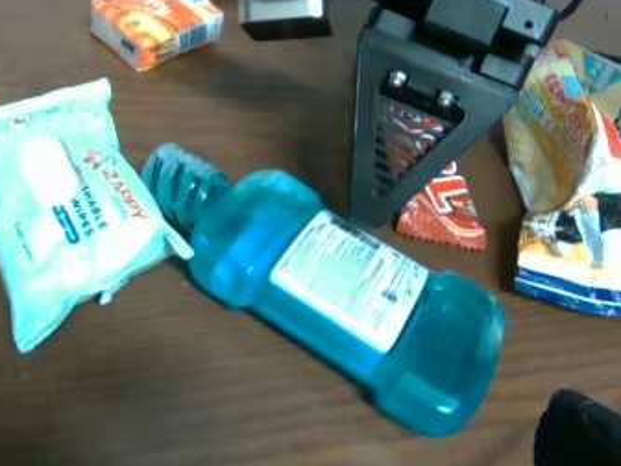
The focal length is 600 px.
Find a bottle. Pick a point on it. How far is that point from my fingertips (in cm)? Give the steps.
Where the fingertips would meet: at (235, 422), depth ≈ 9.5 cm
Bottle: at (400, 322), depth ≈ 24.5 cm
Ahead = object depth - fingertip depth = 24.5 - 9.5 = 15.0 cm
Right of the fingertips ≈ 6.6 cm
Down from the fingertips ≈ 1.2 cm
Distance = sqrt(ahead^2 + right^2 + down^2) = sqrt(15.0^2 + 6.6^2 + 1.2^2) = 16.4 cm
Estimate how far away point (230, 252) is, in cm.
26.2
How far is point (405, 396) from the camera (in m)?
0.237
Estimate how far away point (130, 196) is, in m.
0.260
